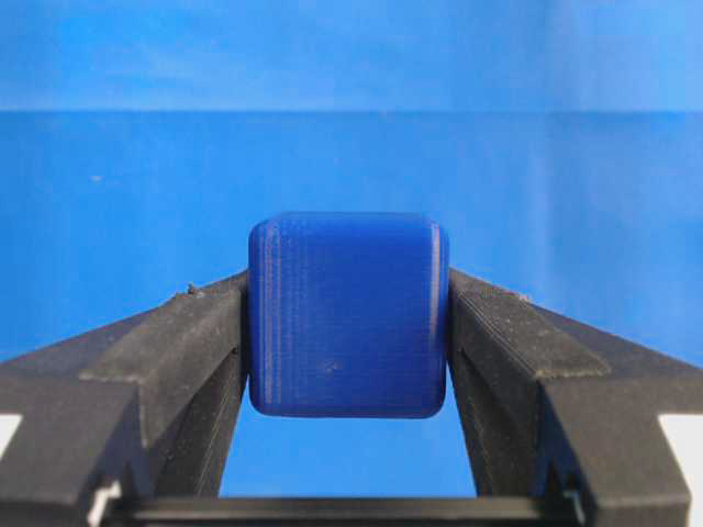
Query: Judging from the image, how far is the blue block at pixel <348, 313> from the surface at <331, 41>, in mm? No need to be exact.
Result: ~291 millimeters.
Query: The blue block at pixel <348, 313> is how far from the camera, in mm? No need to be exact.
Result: ~136 millimeters.
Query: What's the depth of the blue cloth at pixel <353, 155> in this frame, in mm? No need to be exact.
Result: ~397 millimeters.
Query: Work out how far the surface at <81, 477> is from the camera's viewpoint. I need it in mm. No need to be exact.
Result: ~87 millimeters.
